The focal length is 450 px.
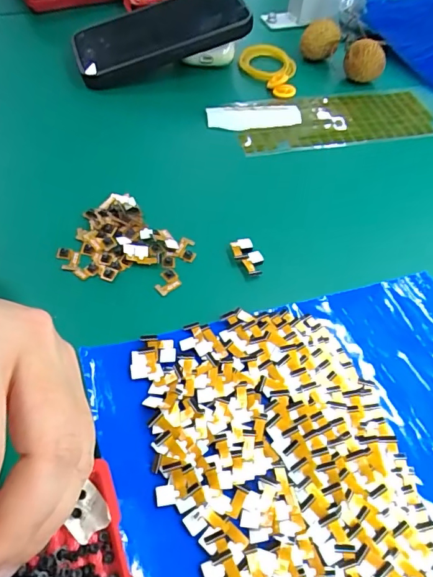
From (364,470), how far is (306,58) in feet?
1.339

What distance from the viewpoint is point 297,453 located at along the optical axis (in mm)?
220

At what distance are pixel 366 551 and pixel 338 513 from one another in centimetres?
1.8

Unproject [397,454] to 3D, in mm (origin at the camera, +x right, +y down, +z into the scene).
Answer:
(90, 83, 225)

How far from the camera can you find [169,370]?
0.785ft

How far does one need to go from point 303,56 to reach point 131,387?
39.3cm

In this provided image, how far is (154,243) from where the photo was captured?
29.6cm

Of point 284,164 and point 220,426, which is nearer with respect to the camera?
point 220,426

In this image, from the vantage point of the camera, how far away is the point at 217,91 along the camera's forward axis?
417mm

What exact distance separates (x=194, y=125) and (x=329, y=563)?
0.340 metres

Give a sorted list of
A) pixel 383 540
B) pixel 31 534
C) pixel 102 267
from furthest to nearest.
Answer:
pixel 102 267 → pixel 383 540 → pixel 31 534

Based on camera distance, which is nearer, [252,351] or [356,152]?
[252,351]

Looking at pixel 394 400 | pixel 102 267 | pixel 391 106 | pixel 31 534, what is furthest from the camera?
pixel 391 106

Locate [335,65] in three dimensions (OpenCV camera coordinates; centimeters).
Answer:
(11.7, -22.0, 46.2)

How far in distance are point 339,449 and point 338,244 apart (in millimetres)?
274

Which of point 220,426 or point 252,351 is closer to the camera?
point 220,426

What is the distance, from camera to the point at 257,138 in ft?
1.283

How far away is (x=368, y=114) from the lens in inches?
18.80

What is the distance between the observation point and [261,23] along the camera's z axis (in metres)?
0.502

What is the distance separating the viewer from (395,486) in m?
0.217

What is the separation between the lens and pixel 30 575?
17.3 centimetres

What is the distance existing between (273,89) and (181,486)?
36.0 cm

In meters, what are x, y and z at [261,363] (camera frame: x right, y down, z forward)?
(0.025, 0.042, 0.249)
